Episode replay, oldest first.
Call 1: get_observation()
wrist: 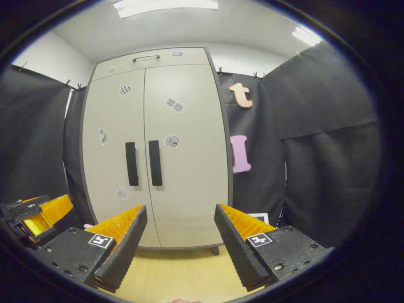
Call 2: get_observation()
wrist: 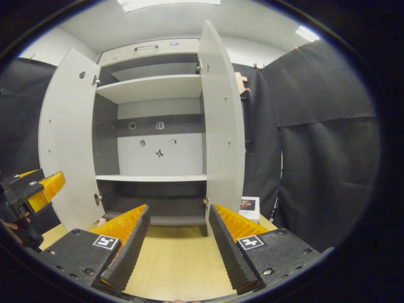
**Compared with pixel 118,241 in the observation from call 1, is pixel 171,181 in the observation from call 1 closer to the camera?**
no

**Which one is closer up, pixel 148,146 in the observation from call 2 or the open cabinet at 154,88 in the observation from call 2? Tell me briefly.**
The open cabinet at 154,88 in the observation from call 2, by the look of it.

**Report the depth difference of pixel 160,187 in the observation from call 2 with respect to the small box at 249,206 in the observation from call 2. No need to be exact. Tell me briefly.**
142 mm farther.

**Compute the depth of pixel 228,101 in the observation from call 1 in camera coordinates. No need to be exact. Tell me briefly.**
965 mm from the camera.

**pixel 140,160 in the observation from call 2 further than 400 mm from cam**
yes

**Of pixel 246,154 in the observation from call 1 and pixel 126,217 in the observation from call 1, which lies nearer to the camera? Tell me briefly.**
It looks like pixel 126,217 in the observation from call 1 is nearer.

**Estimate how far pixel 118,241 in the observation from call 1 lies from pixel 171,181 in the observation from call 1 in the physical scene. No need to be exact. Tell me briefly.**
Around 326 mm.

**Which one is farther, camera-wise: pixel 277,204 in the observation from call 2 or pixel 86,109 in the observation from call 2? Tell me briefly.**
Pixel 277,204 in the observation from call 2 is the more distant one.

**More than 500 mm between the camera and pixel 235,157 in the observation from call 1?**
yes

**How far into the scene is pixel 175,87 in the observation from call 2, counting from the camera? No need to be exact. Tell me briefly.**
527 mm from the camera.

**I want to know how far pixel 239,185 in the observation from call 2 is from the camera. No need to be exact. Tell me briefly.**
Looks like 225 mm.

